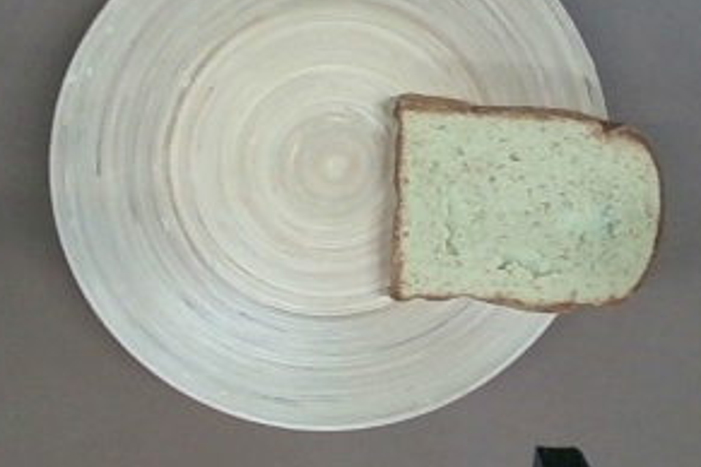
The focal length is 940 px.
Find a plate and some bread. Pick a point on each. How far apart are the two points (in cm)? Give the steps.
Plate: at (234, 80), depth: about 50.8 cm
Bread: at (531, 208), depth: about 49.8 cm
Difference across the image: about 17.3 cm
Depth difference = 50.8 - 49.8 = 1.0 cm
Distance = sqrt(difference across the image^2 + depth difference^2) = sqrt(17.3^2 + 1.0^2) = 17.3 cm
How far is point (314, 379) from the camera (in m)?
0.533
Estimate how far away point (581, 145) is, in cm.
48.7
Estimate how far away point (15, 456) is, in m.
0.560
